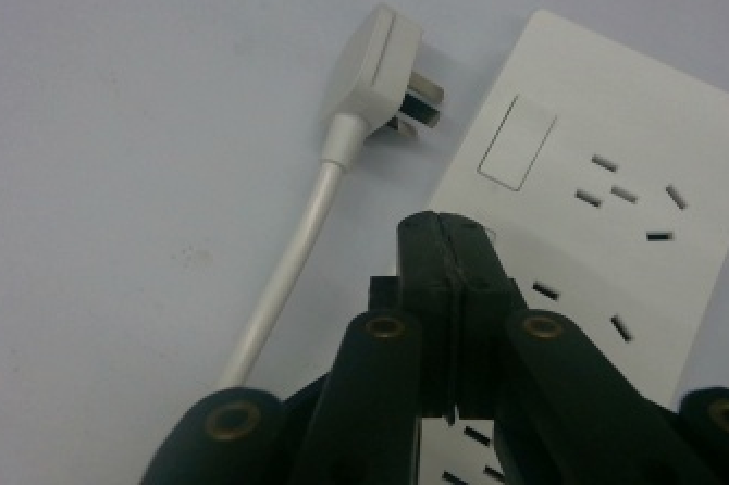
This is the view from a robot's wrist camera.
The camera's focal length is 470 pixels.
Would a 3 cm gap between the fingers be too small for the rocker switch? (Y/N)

N.

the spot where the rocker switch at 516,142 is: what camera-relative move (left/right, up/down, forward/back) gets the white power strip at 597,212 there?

Left 2.2 cm; up 2.1 cm; forward 0.6 cm.

